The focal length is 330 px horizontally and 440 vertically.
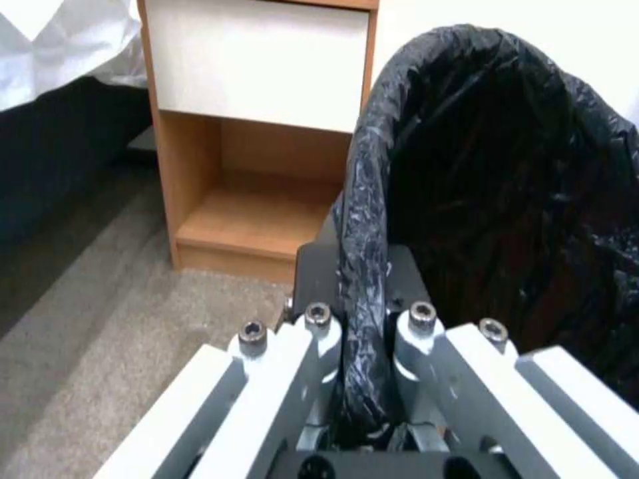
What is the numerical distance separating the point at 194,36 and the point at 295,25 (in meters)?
0.171

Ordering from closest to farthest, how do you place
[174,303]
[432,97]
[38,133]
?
[432,97] → [38,133] → [174,303]

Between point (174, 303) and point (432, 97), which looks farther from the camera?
point (174, 303)

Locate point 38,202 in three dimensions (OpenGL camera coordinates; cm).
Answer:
(-42.2, 4.1, -48.7)

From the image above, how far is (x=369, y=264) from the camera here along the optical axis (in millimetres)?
99

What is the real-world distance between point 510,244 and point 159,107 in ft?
1.937

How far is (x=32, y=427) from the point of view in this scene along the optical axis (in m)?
0.477

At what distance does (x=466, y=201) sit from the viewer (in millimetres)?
204

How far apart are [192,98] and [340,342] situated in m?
0.577

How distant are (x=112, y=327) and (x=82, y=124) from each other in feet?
0.917

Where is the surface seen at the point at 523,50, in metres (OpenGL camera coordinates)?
(0.105, 0.072, -0.164)

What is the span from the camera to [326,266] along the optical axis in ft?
0.371

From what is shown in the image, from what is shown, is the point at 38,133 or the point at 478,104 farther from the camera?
the point at 38,133

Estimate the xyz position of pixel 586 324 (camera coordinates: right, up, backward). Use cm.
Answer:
(16.9, -4.1, -20.3)

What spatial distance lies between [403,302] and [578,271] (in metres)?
0.172

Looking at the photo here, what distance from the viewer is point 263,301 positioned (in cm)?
68.7

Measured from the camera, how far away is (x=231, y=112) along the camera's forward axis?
1.896 feet

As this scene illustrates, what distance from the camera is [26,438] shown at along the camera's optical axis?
0.466 m

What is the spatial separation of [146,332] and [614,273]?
66.4 centimetres

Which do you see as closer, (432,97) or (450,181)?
(432,97)

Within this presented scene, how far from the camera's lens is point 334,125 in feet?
1.880

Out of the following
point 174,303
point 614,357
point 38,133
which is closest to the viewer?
point 614,357

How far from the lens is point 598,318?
199mm
